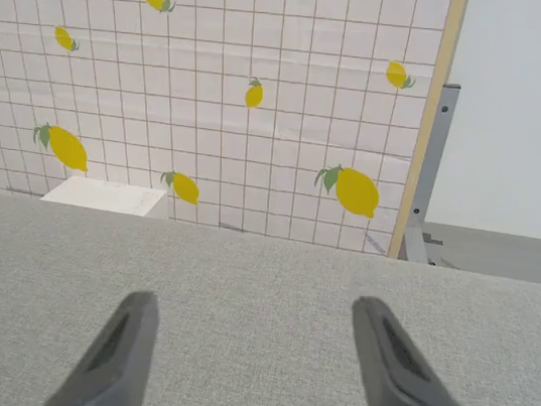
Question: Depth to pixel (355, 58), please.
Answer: Roughly 848 mm.

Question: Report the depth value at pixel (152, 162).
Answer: Roughly 1001 mm.

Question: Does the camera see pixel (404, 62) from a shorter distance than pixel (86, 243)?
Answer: No.

